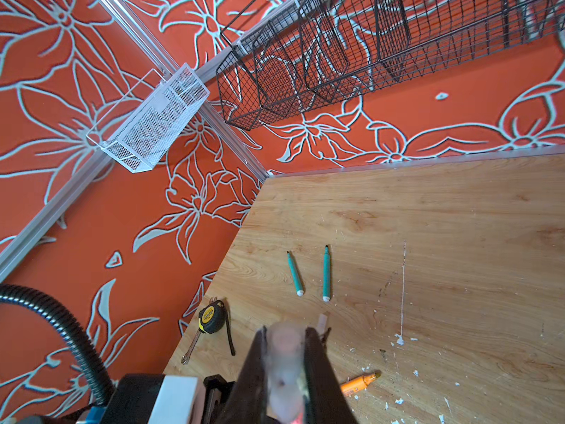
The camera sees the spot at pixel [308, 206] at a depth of 695 mm.
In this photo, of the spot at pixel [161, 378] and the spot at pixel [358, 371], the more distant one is the spot at pixel [358, 371].
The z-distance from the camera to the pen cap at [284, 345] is 83 mm.
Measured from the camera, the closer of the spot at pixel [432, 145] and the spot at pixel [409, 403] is the spot at pixel [409, 403].
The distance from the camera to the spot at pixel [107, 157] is 582 mm.
